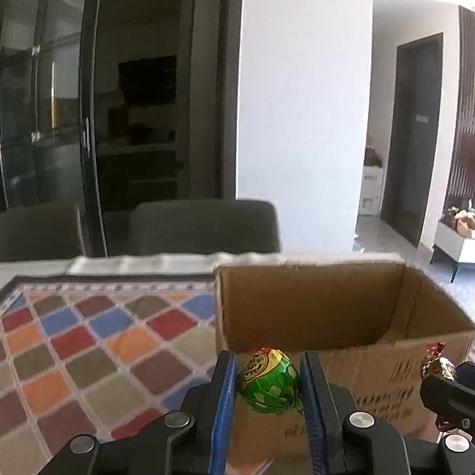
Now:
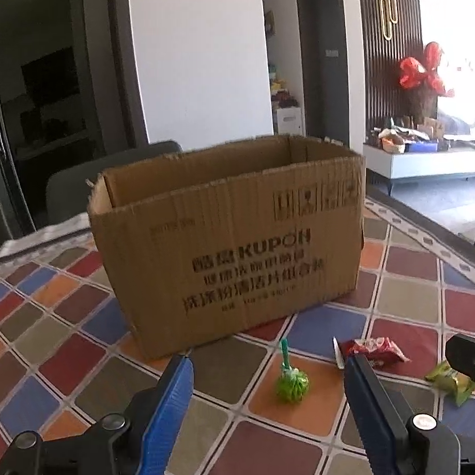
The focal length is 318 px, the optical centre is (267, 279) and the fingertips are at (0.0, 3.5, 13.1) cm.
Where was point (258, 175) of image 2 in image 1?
[391, 347]
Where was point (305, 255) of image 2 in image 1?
[401, 406]
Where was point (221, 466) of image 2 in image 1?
out of view
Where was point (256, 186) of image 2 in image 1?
[385, 356]
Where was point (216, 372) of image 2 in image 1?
out of view
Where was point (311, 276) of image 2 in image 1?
[398, 420]
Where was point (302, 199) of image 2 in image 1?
[417, 367]
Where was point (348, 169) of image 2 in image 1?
[467, 344]
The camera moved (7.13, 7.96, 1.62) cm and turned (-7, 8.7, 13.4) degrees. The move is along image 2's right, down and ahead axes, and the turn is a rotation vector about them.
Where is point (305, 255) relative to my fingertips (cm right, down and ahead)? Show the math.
Match in image 1: (401, 406)
Lens distortion: too large to triangulate
Estimated depth: about 27.9 cm
Right of the camera = (x - centre x) * depth / focal length = (305 - 267) * 27.9 / 318 = 3.3 cm
Down from the camera = (y - centre y) * depth / focal length = (255 - 279) * 27.9 / 318 = -2.1 cm
From the fingertips = (right, down, depth) - fingertips = (3.3, -2.1, 27.9) - (0.0, 3.5, 13.1) = (3.3, -5.6, 14.8) cm
Between the fingers? no
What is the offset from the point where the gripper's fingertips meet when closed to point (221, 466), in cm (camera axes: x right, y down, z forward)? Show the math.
Match in image 1: out of view, so can't triangulate
Estimated depth: about 19.5 cm
Right of the camera: about -3.3 cm
Down from the camera: about 13.2 cm
From the fingertips = (right, down, depth) - fingertips = (-3.3, 13.2, 19.5) - (0.0, 3.5, 13.1) = (-3.3, 9.7, 6.4) cm
Between the fingers? no
